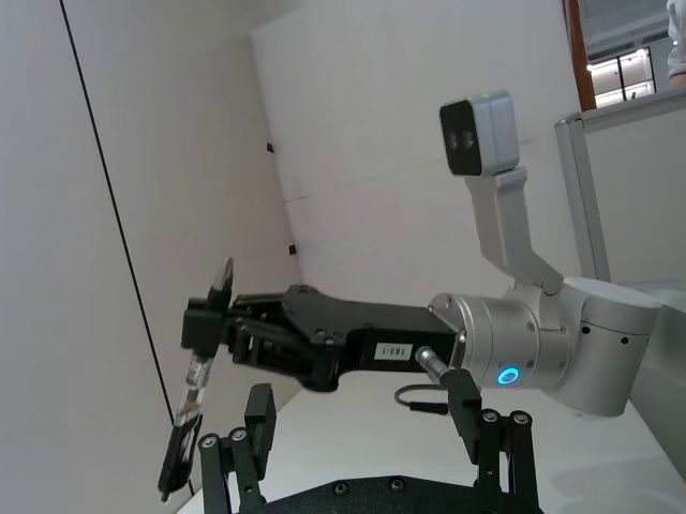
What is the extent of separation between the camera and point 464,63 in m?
0.718

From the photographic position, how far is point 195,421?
0.235 meters

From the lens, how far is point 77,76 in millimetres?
455

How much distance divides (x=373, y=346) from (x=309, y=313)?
0.038 m

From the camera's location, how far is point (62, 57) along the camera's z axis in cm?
44.2

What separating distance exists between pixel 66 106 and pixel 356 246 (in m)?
0.518

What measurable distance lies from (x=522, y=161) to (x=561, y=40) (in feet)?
0.643

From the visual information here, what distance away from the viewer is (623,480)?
0.387m

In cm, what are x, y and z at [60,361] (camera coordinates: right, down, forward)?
(-26.5, 10.3, 38.9)

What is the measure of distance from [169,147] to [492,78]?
52.8 cm

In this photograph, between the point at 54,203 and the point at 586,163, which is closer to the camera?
the point at 54,203

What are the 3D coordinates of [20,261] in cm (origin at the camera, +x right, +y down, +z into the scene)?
(-28.9, 1.0, 37.3)

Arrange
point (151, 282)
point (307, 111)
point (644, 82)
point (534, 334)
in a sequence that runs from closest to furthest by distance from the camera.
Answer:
point (534, 334) < point (151, 282) < point (307, 111) < point (644, 82)

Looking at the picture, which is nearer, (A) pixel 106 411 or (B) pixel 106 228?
(A) pixel 106 411

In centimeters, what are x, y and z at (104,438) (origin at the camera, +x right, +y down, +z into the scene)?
(-23.9, 18.6, 41.5)

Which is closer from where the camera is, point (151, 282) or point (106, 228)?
point (106, 228)

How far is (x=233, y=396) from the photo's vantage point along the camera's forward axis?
0.604 m

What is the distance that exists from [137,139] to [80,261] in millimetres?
177

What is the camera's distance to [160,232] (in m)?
0.529

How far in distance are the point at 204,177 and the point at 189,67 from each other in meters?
0.170

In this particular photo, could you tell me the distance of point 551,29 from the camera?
672 mm

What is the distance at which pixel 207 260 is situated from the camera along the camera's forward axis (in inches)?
23.81

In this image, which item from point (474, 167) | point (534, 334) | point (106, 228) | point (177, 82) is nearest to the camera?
point (474, 167)
